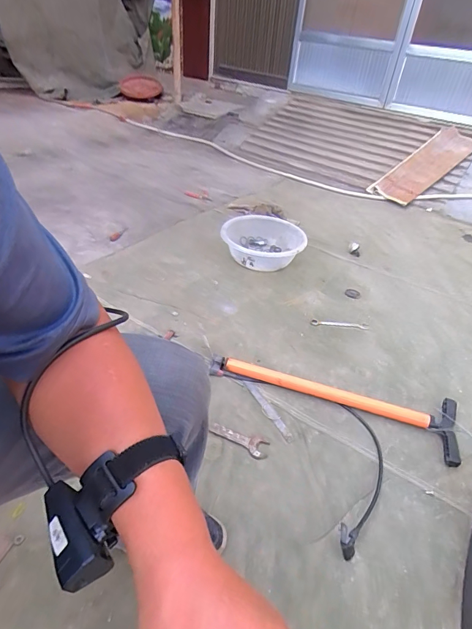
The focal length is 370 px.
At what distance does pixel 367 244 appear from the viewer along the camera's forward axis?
165.0cm

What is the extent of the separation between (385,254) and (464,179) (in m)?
0.70

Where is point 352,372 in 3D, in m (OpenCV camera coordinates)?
(0.332, 0.166, 1.051)

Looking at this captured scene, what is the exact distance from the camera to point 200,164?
244.8 centimetres

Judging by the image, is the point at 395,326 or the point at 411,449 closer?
the point at 411,449

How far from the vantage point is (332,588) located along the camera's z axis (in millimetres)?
636

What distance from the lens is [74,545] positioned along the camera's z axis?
246 mm

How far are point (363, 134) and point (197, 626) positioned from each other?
269.2 centimetres

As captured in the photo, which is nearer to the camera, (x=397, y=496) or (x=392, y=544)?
(x=392, y=544)

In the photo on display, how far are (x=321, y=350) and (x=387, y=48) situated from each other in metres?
1.86

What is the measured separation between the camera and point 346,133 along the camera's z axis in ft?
8.16

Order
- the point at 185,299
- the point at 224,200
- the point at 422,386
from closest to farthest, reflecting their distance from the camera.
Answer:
the point at 422,386, the point at 185,299, the point at 224,200

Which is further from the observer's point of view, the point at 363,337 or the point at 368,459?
the point at 363,337

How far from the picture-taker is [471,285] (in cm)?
141.2

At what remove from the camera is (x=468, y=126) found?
189.7cm

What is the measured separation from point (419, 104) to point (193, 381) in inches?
91.36

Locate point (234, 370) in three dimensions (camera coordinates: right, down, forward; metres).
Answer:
(-0.005, 0.154, 1.013)

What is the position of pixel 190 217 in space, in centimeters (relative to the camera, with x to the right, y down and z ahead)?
(-22.0, -46.3, 183.0)

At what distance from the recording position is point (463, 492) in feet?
2.56

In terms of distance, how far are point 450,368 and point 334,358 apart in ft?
1.12

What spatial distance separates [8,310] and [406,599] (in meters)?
0.77

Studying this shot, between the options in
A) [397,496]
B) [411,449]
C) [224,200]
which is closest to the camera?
[397,496]

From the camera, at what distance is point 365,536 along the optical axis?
0.70 m
